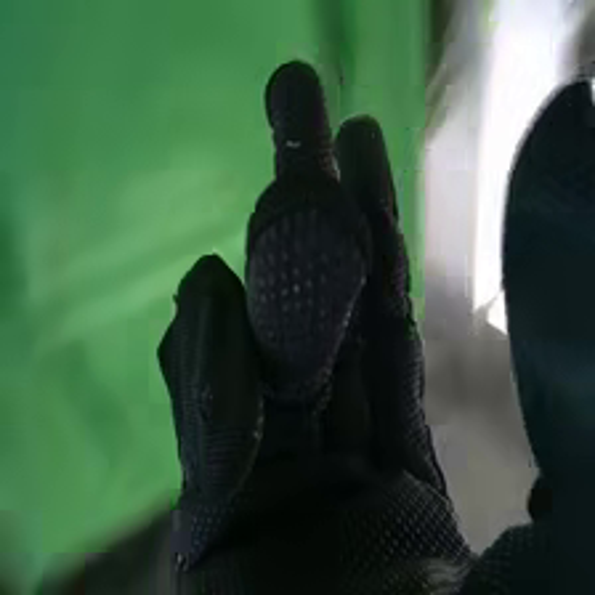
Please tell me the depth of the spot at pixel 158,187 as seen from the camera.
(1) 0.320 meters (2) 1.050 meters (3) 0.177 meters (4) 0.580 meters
2

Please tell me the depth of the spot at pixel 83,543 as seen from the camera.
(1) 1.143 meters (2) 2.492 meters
1

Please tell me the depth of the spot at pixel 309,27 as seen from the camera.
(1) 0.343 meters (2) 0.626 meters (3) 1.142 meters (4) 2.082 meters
3

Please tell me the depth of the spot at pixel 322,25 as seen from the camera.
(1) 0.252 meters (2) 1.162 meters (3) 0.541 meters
2

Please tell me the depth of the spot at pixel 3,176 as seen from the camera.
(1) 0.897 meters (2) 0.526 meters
1

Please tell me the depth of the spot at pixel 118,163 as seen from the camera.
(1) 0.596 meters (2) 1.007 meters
2

